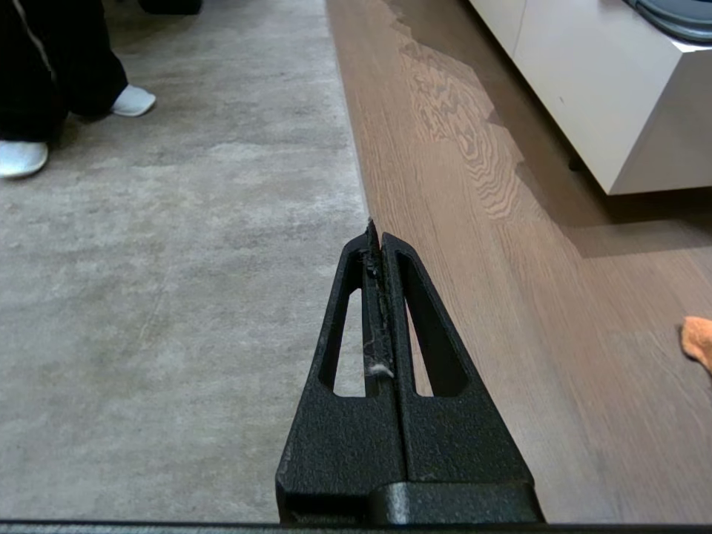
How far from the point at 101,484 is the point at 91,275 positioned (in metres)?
0.443

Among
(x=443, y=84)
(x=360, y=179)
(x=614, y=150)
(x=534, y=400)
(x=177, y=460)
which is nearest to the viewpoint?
(x=177, y=460)

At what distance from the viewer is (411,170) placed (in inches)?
47.98

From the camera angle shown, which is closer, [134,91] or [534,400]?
[534,400]

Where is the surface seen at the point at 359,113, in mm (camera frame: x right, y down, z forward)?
(6, -434, 1381)

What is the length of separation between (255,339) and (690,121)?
0.876 meters

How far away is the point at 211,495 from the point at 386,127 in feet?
3.300

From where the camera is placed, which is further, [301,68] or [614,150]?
[301,68]

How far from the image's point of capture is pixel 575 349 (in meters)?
0.885

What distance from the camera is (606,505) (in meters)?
0.715

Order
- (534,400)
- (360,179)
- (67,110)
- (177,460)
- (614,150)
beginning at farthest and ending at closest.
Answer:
(67,110)
(360,179)
(614,150)
(534,400)
(177,460)

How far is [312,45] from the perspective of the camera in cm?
165.1

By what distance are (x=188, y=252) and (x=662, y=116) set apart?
3.087 feet

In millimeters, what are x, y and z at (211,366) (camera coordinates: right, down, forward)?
(-261, 179, 849)

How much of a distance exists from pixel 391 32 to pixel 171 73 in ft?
2.526

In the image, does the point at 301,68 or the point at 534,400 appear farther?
the point at 301,68

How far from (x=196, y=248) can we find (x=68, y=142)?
585mm

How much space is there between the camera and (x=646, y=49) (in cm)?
85.1

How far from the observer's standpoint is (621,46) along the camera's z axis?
909mm

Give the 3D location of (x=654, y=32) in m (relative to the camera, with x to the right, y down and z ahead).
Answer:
(0.498, -0.393, 0.828)

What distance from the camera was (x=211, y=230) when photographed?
106.9cm

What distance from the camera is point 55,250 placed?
3.364ft

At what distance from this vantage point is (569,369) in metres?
0.860
